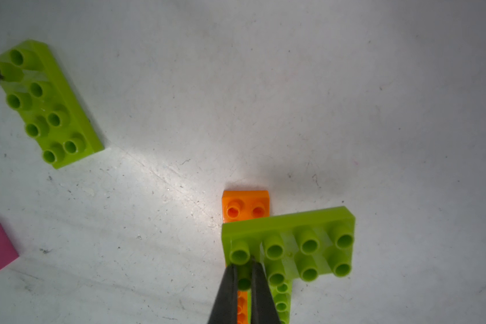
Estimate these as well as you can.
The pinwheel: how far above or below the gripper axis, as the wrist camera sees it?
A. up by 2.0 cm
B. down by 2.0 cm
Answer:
A. up by 2.0 cm
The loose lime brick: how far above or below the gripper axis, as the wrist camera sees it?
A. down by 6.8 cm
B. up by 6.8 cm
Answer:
B. up by 6.8 cm
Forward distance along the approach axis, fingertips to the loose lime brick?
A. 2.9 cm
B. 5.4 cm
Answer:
B. 5.4 cm
